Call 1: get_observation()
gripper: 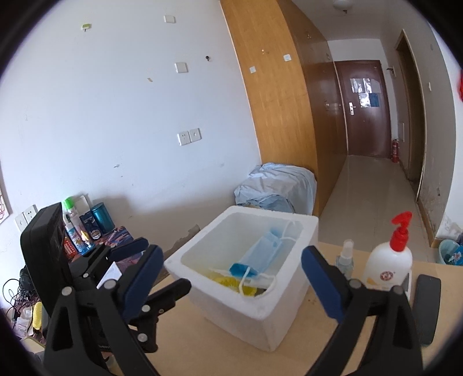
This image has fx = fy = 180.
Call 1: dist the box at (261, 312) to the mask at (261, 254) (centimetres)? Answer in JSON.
{"result_cm": 14.5}
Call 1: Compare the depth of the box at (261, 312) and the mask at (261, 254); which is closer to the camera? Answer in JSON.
{"result": "box"}
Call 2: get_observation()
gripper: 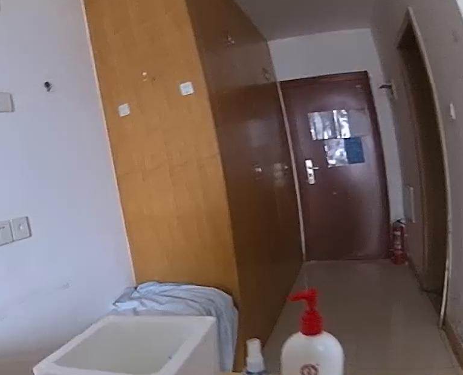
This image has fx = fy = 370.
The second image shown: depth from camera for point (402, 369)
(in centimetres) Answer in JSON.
{"result_cm": 172.1}
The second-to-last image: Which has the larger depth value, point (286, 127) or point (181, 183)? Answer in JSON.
{"result": "point (286, 127)"}
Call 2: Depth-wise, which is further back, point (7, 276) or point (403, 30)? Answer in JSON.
{"result": "point (403, 30)"}
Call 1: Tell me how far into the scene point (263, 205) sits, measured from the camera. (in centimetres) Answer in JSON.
{"result_cm": 131.5}
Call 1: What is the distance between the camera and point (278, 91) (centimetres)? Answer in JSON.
{"result_cm": 128.8}
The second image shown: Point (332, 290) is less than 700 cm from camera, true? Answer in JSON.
{"result": true}
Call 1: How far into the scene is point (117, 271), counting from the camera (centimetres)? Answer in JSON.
{"result_cm": 45.0}
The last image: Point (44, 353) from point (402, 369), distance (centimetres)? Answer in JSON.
{"result_cm": 182.3}
